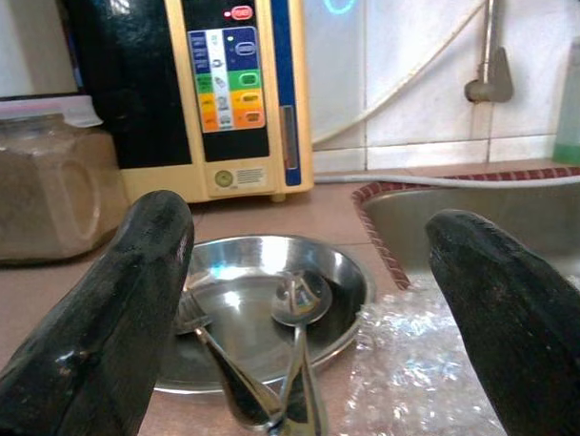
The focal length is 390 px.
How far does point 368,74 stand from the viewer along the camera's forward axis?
54.2 cm

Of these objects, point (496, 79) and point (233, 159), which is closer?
point (233, 159)

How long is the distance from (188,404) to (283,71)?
315 millimetres

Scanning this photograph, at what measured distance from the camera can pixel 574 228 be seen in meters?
0.52

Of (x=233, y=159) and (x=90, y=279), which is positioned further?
(x=233, y=159)

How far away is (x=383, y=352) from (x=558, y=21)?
23.11 inches

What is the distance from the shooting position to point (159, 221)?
3.37 inches

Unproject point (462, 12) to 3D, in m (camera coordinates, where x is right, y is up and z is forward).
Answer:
(0.237, 0.281, 0.517)

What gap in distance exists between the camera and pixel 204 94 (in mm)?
387

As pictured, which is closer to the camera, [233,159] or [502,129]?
[233,159]

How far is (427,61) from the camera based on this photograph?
0.53 metres

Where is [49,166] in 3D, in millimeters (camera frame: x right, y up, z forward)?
(-196, 42, 308)

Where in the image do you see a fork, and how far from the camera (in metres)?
[192, 312], 0.251 metres

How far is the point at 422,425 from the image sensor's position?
0.14 m

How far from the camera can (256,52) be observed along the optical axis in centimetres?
37.8

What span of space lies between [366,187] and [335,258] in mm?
259

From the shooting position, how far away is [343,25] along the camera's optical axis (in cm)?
52.3

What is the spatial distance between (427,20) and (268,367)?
515mm
